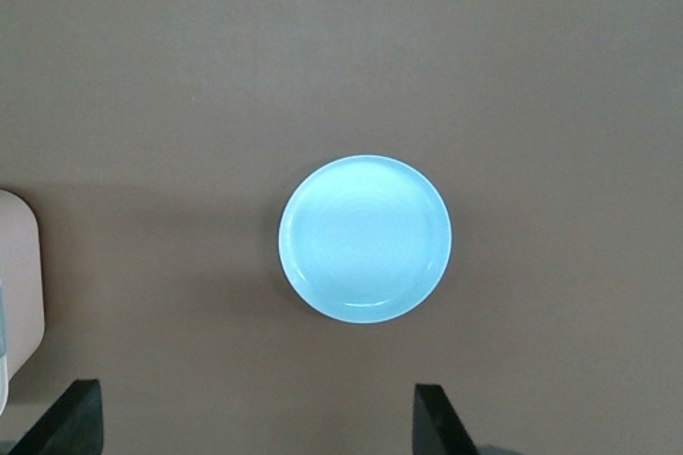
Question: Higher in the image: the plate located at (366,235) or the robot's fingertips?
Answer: The plate located at (366,235) is higher in the image.

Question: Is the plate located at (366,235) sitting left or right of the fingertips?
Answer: From what I can see, right.

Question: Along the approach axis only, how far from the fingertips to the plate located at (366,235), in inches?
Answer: 16.4 inches in the pointing direction.

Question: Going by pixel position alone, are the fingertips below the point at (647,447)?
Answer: No.

